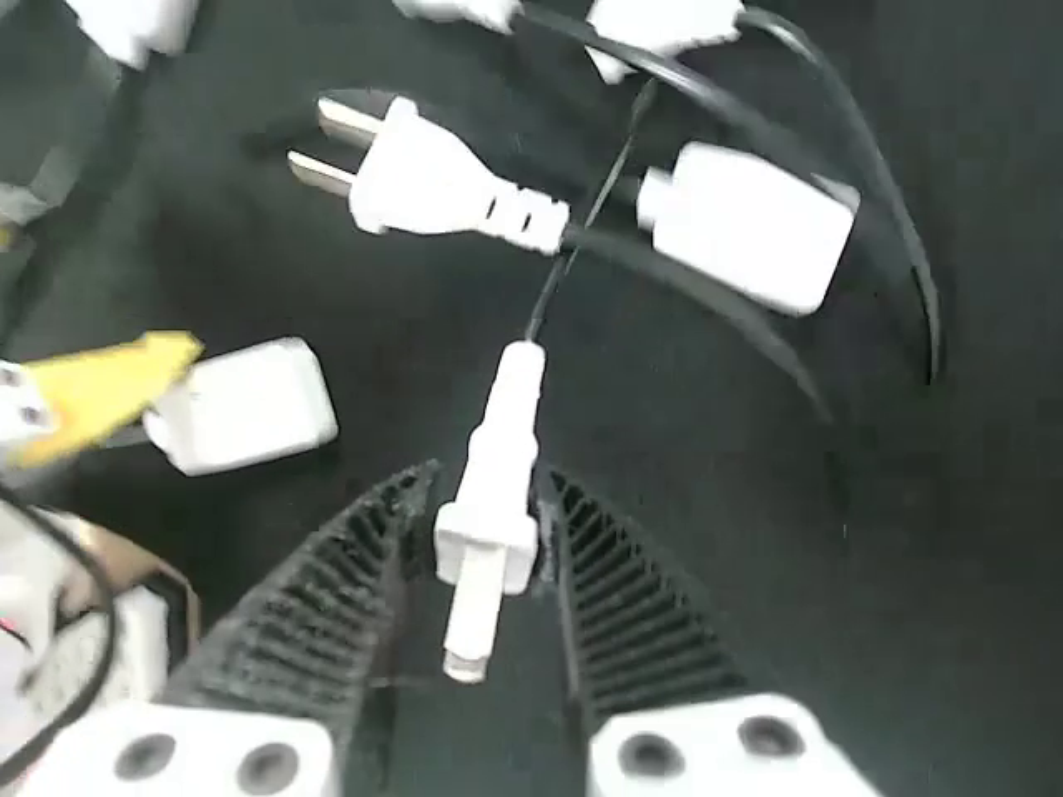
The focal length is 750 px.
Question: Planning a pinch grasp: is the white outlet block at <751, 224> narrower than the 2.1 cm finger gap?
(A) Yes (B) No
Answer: B

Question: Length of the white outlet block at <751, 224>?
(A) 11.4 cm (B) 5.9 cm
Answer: B

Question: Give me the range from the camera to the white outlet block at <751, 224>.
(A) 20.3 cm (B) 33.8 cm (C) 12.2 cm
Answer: A

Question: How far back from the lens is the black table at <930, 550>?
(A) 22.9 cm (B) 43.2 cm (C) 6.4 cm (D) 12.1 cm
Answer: A

